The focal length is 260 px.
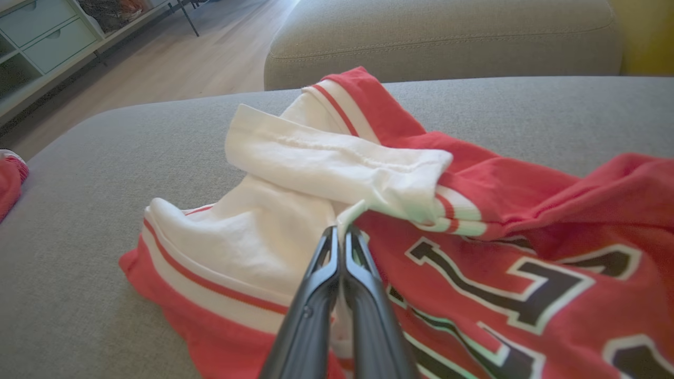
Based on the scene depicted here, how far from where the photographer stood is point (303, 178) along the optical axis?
13.5 cm

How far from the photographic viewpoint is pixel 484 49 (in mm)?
361

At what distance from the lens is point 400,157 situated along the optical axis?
13.7cm

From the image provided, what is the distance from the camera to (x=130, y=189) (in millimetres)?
225

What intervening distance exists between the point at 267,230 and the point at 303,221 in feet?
0.07

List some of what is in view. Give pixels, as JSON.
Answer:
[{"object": "garment", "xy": [463, 247]}]

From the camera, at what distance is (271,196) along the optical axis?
0.459ft

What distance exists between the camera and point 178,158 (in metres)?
0.23

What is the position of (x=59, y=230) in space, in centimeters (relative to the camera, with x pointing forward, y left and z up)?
(22.3, 24.9, -1.8)

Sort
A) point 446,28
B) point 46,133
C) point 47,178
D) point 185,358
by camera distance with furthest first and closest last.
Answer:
point 46,133, point 446,28, point 47,178, point 185,358

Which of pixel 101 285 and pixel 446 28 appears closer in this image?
pixel 101 285

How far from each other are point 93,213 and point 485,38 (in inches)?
19.88

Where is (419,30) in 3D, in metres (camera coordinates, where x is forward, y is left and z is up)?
(0.375, -0.120, 0.265)

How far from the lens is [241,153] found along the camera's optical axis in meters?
0.15

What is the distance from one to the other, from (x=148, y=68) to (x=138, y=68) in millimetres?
162

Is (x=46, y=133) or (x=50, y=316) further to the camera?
(x=46, y=133)

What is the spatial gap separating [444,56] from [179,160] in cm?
38.0

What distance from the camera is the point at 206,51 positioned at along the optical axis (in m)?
1.60
